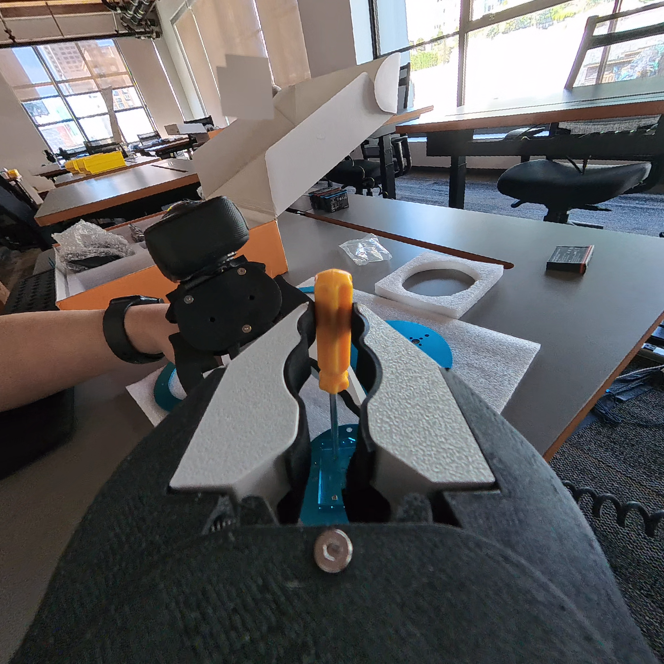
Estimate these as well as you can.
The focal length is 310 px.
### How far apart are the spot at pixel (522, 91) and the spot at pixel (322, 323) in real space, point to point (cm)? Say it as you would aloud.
three hundred ninety-one centimetres

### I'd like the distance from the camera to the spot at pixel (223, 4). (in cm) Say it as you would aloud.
five hundred three centimetres

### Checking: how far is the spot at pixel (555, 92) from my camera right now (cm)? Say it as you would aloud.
one hundred thirty-eight centimetres

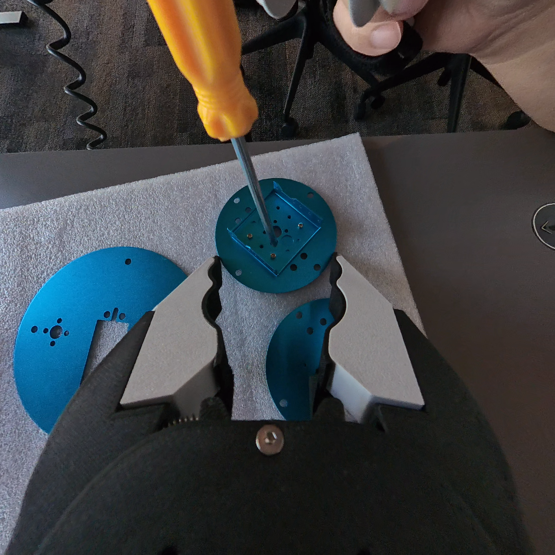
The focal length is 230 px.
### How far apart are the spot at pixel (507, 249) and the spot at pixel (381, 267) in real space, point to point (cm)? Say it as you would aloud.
eight centimetres

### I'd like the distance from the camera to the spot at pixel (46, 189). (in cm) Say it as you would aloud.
seventeen centimetres

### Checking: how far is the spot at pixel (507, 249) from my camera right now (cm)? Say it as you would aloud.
fifteen centimetres

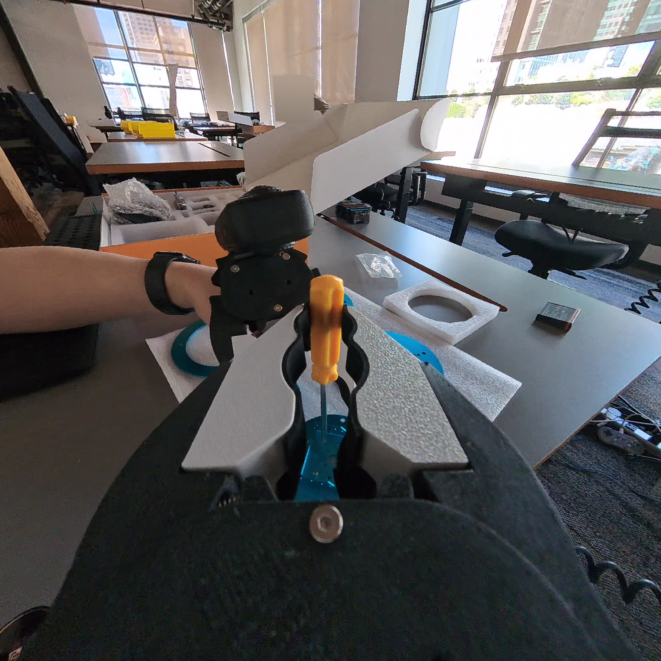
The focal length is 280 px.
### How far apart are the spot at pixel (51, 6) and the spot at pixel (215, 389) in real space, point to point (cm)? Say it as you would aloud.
eight hundred sixty-four centimetres

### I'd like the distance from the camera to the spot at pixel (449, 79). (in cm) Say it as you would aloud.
three hundred thirty-six centimetres

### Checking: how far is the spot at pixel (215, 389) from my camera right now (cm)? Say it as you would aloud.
eight centimetres

